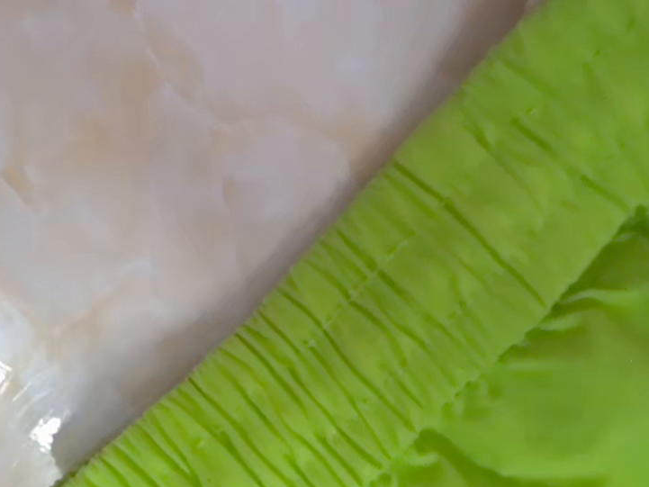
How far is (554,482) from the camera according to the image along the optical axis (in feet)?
0.553

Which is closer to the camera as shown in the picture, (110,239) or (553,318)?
(110,239)

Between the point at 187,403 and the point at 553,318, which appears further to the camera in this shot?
the point at 553,318

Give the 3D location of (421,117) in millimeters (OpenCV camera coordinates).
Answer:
(20, -26, 155)

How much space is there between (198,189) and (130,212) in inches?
0.67

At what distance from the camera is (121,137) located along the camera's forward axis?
13.6 cm

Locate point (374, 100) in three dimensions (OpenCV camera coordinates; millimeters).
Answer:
(9, -30, 151)

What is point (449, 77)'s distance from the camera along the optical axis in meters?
0.155

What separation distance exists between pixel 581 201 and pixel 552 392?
44 millimetres

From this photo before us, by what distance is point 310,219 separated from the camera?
0.151m

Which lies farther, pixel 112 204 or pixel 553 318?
pixel 553 318

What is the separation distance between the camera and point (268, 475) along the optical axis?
138 millimetres

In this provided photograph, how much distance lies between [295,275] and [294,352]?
0.054ft

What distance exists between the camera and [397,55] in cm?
15.1

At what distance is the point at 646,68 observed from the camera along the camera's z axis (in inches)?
5.82

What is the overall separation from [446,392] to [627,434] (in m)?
0.049

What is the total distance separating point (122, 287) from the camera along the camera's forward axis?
141 mm
